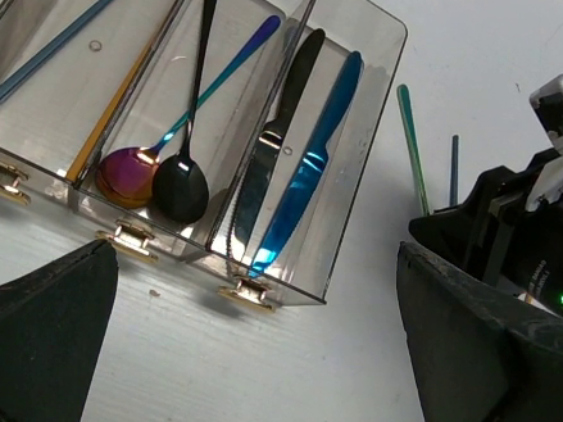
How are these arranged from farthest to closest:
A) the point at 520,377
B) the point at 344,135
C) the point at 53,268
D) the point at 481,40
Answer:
the point at 481,40 > the point at 344,135 > the point at 53,268 > the point at 520,377

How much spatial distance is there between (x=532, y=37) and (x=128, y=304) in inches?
19.13

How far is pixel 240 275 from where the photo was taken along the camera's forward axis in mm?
311

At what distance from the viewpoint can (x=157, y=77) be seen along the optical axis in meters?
0.36

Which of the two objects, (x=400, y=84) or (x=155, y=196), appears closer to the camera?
(x=155, y=196)

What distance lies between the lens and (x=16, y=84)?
31.8cm

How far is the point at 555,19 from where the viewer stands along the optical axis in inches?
21.71

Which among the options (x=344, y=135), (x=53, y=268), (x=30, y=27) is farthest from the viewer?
(x=344, y=135)

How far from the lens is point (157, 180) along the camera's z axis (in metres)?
0.33

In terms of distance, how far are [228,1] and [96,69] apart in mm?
121

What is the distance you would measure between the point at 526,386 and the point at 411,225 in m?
0.34

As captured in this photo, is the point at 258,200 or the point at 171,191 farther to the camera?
the point at 258,200

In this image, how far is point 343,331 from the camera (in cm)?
37.9

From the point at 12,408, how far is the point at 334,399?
303 millimetres

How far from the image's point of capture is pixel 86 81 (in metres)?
0.34

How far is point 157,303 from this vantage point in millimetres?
330

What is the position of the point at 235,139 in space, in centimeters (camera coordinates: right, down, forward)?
(-3.4, -5.3, 37.2)

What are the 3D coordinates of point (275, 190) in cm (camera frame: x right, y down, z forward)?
(-0.5, -1.6, 37.6)

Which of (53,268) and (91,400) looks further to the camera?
(91,400)

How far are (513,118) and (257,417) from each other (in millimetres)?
369

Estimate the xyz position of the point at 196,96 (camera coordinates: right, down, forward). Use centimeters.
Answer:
(-6.2, -8.3, 36.3)

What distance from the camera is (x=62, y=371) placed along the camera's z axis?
11.3cm

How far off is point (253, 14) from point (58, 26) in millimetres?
148
